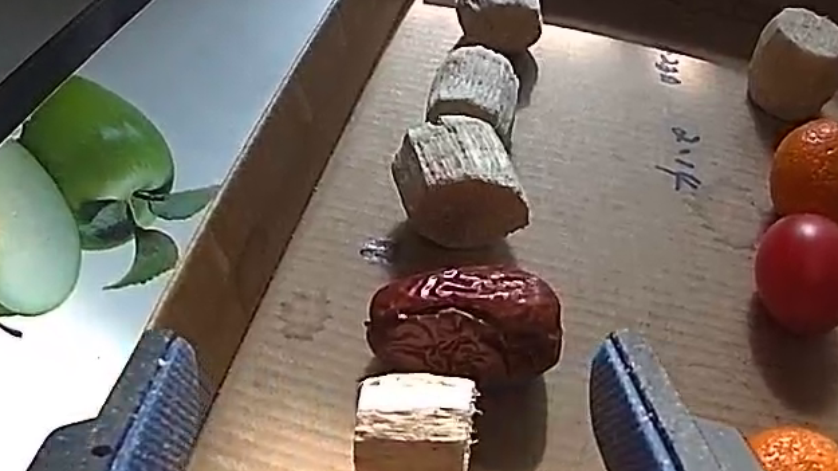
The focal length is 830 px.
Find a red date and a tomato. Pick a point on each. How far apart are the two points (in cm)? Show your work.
Red date: pixel (483, 324), depth ≈ 17.6 cm
Tomato: pixel (803, 256), depth ≈ 19.1 cm
Difference across the image ≈ 8.6 cm
Depth difference = 19.1 - 17.6 = 1.5 cm
Distance = √(difference across the image² + depth difference²) = √(8.6² + 1.5²) = 8.7 cm
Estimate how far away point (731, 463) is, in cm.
8.3
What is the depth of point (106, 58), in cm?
23.6
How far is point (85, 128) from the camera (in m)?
0.224
